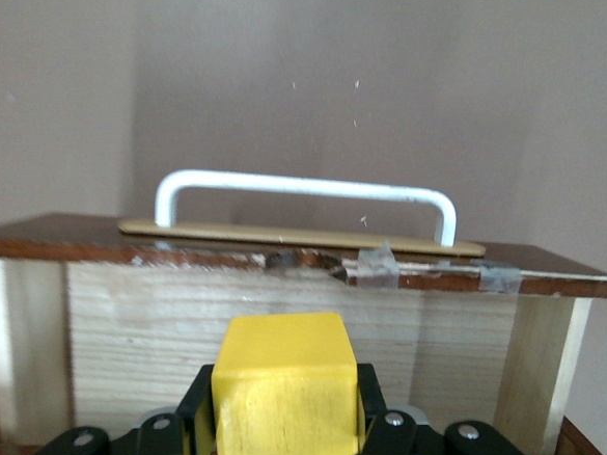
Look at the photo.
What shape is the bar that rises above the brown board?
It is a long, low arch with rounded corners.
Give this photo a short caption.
Metal handle on a worn wooden box
What is the distance between the camera and the yellow block at <282, 392>?
0.138 metres
Does the point at <223, 180> sit beyond the 0.3 metres mark from the camera? Return a boolean.
False
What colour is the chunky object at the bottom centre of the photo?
It is yellow.
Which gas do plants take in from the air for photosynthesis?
Plants take in carbon dioxide for photosynthesis.
Need depth of the point at <51, 392> from the camera.
0.245 metres
The point at <431, 300> is further than the point at <337, 348> by how much?
0.107 metres
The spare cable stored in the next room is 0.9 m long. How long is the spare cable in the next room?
The spare cable is 0.9 m long.
